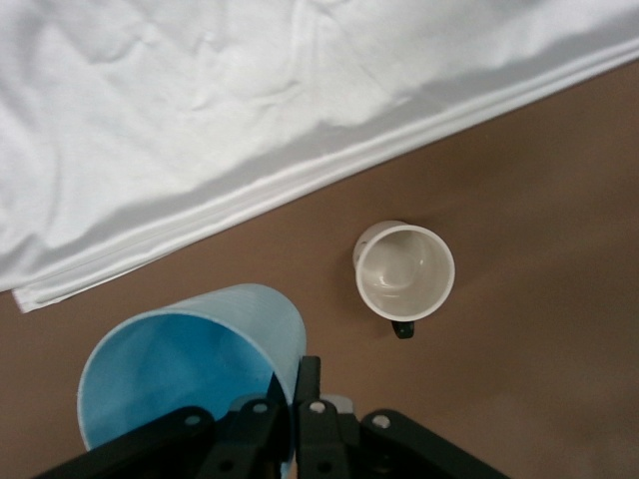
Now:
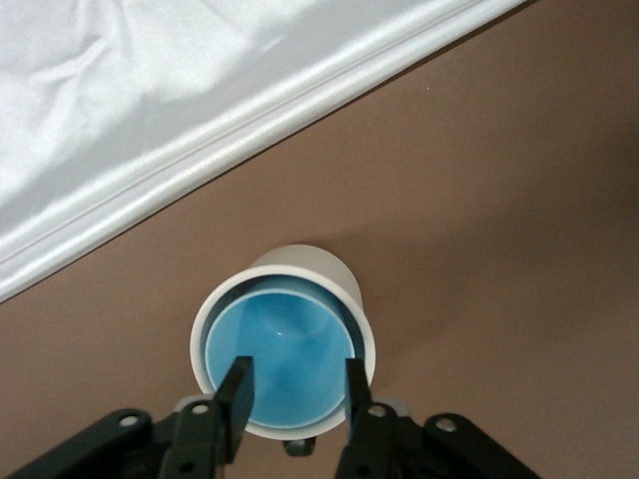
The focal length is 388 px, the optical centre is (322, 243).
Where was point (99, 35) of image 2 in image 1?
[298, 81]
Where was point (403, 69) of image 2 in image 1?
[475, 124]
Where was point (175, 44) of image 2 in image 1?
[345, 93]
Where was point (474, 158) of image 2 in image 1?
[509, 178]
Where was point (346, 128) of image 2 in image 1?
[439, 153]
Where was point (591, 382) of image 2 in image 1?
[560, 316]
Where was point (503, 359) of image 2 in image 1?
[513, 299]
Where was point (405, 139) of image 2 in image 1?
[472, 163]
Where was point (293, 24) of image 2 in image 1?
[417, 91]
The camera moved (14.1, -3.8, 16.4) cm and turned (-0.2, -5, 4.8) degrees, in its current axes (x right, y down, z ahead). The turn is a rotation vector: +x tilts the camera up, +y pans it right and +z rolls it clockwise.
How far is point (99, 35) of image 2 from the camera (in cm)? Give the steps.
Same point in image 1: (298, 81)
Lens distortion: small
Corrected for the turn = (298, 81) rotated by (0.2, 5, -4.8) degrees = (318, 81)
Disparity in x = 318 - 99 = 219 px
Pixels from centre = 318 - 322 = -4 px
Depth = (focal length * move right - pixels from centre * move ahead) / disparity = (388 * 14.1 - (-4) * 16.4) / 219 = (5470.8 - (-65.6)) / 219 = 5536.4 / 219 = 25.3 cm
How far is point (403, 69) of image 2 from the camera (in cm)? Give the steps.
Same point in image 1: (475, 124)
Lens distortion: small
Corrected for the turn = (475, 124) rotated by (0.2, 5, -4.8) degrees = (505, 104)
Disparity in x = 505 - 403 = 102 px
Pixels from centre = 505 - 322 = 183 px
Depth = (focal length * move right - pixels from centre * move ahead) / disparity = (388 * 14.1 - 183 * 16.4) / 102 = (5470.8 - 3001.2) / 102 = 2469.6 / 102 = 24.2 cm
